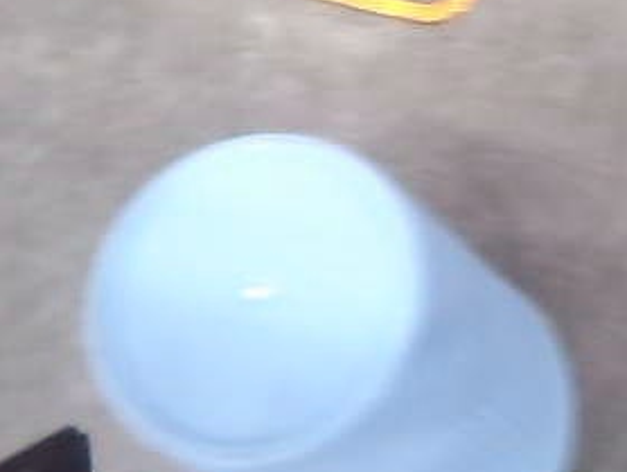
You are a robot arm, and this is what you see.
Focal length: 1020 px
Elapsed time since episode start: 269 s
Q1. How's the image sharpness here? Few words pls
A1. Soft and blurry

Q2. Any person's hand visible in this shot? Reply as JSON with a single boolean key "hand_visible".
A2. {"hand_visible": false}

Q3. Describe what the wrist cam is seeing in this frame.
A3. A pale blue, cup-like cylinder fills much of the view, tilted so its round end faces the camera. It's on a grey-brown surface, with part of a yellow-orange object at the top edge and a dark piece in the bottom-left corner.

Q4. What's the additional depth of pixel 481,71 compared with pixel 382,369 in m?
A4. 0.133

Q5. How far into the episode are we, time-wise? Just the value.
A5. 269 s

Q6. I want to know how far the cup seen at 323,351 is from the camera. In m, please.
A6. 0.161

